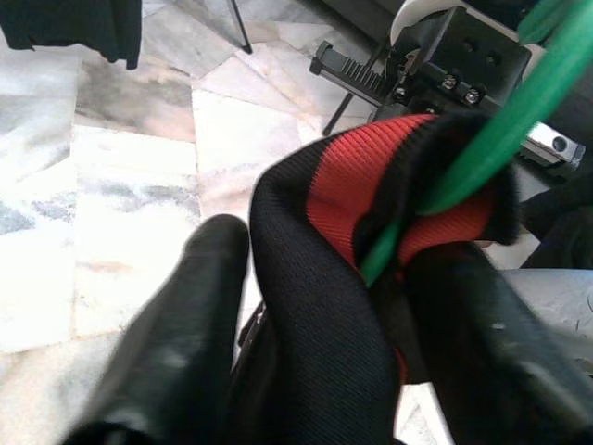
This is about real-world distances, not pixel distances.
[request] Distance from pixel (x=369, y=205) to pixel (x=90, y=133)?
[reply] It's about 42.4 inches.
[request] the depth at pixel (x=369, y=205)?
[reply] It's 2.8 inches away.
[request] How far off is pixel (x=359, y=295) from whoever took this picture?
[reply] It's roughly 2.9 inches from the lens.
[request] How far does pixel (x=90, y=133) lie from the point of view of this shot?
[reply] I'd estimate 37.9 inches.
